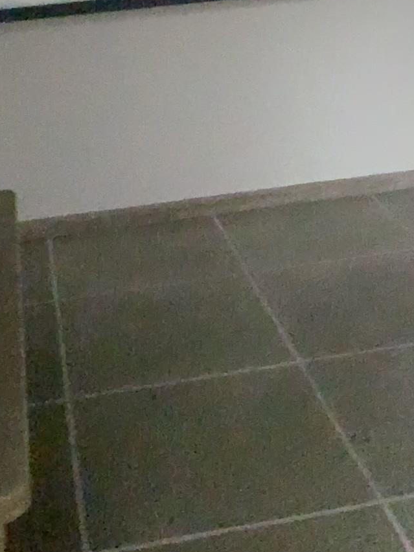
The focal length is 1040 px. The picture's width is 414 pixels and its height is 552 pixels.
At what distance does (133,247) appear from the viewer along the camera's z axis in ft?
13.1

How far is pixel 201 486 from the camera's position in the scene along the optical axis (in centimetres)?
251

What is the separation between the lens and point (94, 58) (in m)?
3.97

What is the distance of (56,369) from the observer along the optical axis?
3091 millimetres

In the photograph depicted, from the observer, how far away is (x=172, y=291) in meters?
3.58

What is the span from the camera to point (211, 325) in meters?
3.31

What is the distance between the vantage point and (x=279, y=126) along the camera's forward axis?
422 cm

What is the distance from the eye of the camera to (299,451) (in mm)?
2619

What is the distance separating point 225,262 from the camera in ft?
12.4
